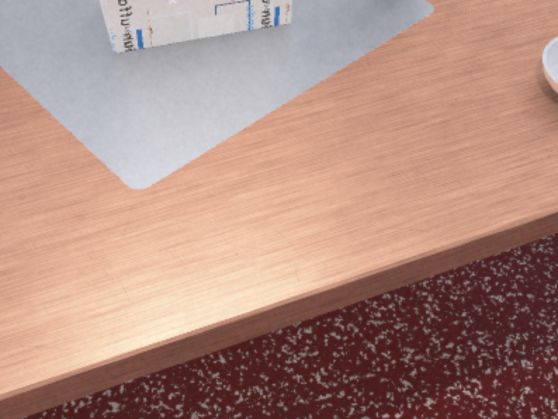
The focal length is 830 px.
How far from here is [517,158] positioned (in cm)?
57.6

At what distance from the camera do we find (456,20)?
67.6 centimetres

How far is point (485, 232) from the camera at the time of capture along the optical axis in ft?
1.75

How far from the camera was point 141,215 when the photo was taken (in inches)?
20.96

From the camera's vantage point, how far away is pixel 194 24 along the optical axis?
0.64 meters
